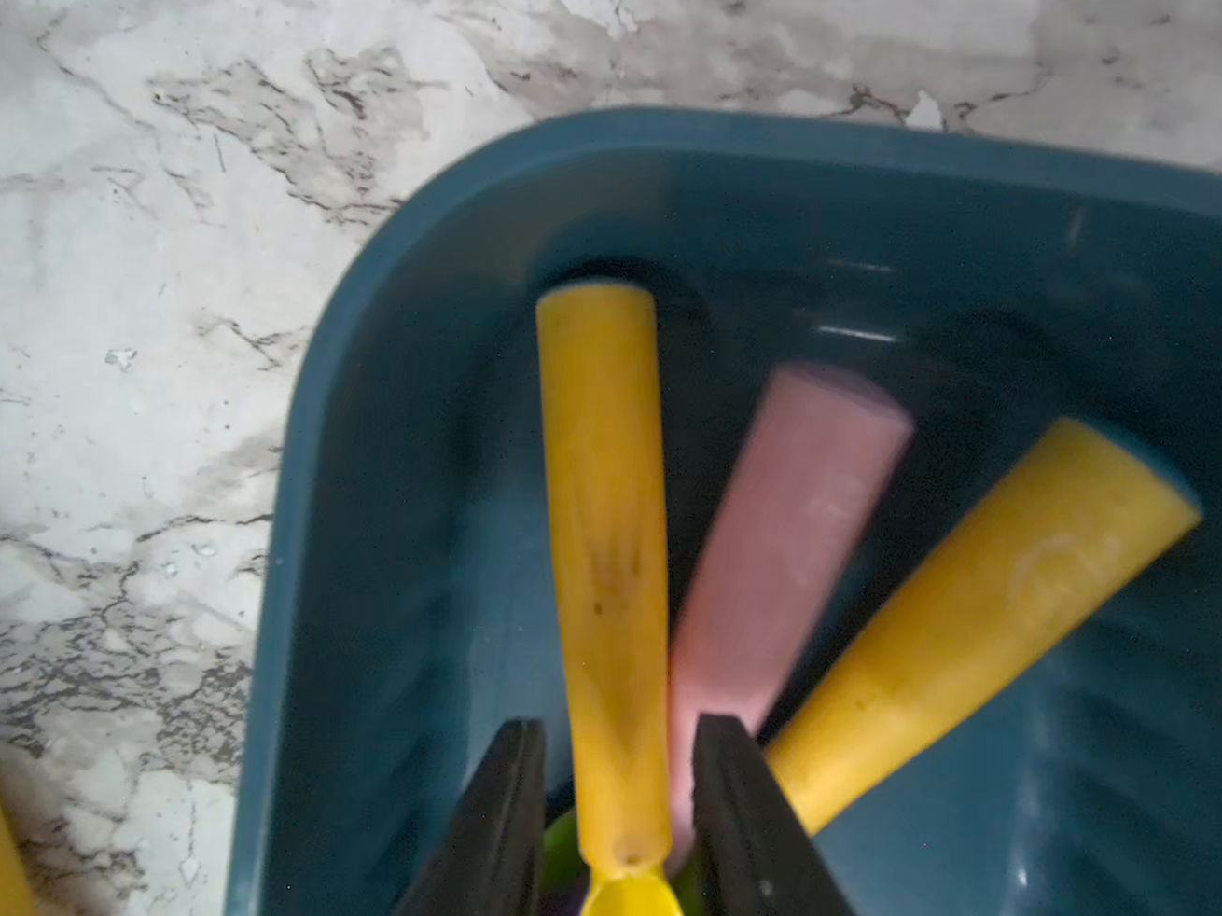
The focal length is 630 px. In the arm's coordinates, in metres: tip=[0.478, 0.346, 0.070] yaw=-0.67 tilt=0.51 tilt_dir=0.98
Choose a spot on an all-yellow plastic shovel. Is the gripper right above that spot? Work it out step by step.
All-yellow plastic shovel: pixel (602, 526)
Where the gripper would land: (610, 699)
Error right in the image ≈ -0.002 m
Error up in the image ≈ 0.029 m
Image right, in the arm's axes = (cos(yaw), sin(yaw)) = (cos(-0.67), sin(-0.67)) = (0.784, -0.621)
Image up, in the arm's axes = (-sin(yaw), cos(yaw)) = (0.621, 0.784)
Move = error right × image right + error up × image up = -0.002 × (0.784, -0.621) + 0.029 × (0.621, 0.784) = (0.016, 0.024) m
Target = tip + move = (0.478, 0.346) + (0.016, 0.024) = (0.494, 0.370) m
Distance to move = √(0.016² + 0.024²) = 0.029 m
Lined up (within 0.02 m)? 0.029 ≥ 0.02, so no
